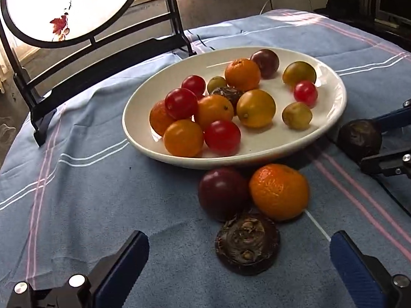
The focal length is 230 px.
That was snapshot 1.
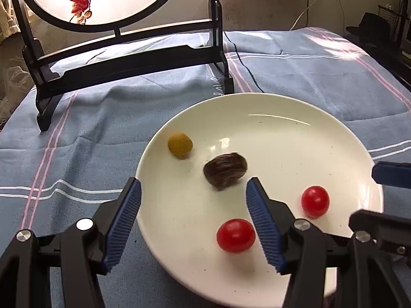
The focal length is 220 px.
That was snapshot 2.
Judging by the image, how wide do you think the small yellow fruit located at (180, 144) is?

2.8 centimeters

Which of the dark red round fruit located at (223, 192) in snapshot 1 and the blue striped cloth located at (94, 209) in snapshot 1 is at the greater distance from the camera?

Farther: the blue striped cloth

